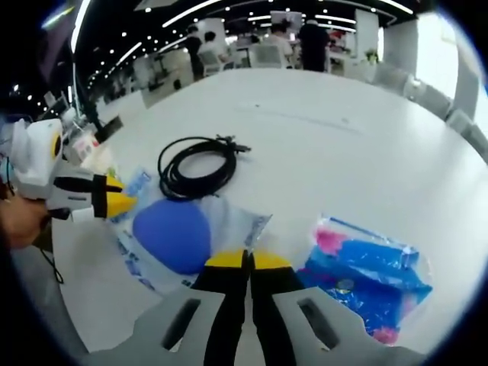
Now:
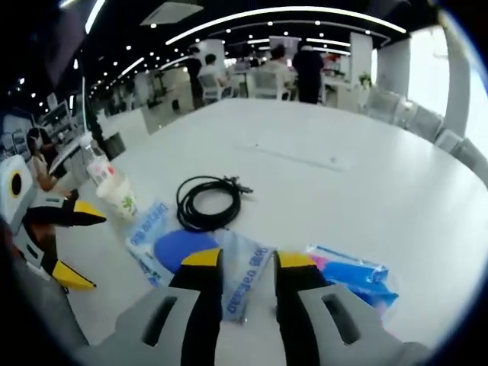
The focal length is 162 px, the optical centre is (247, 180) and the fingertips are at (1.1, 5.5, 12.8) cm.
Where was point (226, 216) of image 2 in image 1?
[216, 179]
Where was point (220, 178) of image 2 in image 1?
[212, 138]
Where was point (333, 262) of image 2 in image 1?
[351, 240]
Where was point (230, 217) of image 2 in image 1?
[222, 181]
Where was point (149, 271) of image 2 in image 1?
[126, 253]
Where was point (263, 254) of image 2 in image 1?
[258, 225]
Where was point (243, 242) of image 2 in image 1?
[237, 213]
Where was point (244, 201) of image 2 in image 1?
[240, 162]
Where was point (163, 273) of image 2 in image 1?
[142, 255]
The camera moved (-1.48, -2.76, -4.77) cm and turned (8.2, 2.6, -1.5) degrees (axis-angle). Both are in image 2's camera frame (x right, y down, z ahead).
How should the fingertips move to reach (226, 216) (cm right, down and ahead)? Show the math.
In image 1: (216, 179)
Lens distortion: small
With the camera's turn undone = (216, 179) rotated by (-8.2, -2.6, 1.5) degrees = (208, 202)
Parallax in x = 208 - 226 = -18 px
Pixels from centre = 208 - 247 = -39 px
Depth = (focal length * move right - pixels from centre * move ahead) / parallax = (162 * (-1.48) - (-39) * (-4.77)) / (-18) = (-239.76 - 186.03) / (-18) = -425.79 / (-18) = 23.7 cm
Right of the camera = (x - centre x) * depth / focal length = (226 - 247) * 23.7 / 162 = -3.1 cm
Down from the camera = (y - centre y) * depth / focal length = (216 - 180) * 23.7 / 162 = 5.3 cm
From the fingertips = (right, down, depth) - fingertips = (-3.1, 5.3, 23.7) - (1.1, 5.5, 12.8) = (-4.2, -0.2, 10.9) cm
Between the fingers? no
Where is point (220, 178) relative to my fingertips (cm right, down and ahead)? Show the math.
In image 1: (212, 138)
Lens distortion: too large to triangulate
Depth by eye ≈ 30.2 cm
Right of the camera ≈ -4.9 cm
Down from the camera ≈ -0.2 cm
From the fingertips = (right, down, depth) - fingertips = (-4.9, -0.2, 30.2) - (1.1, 5.5, 12.8) = (-6.0, -5.7, 17.4) cm
Between the fingers? no
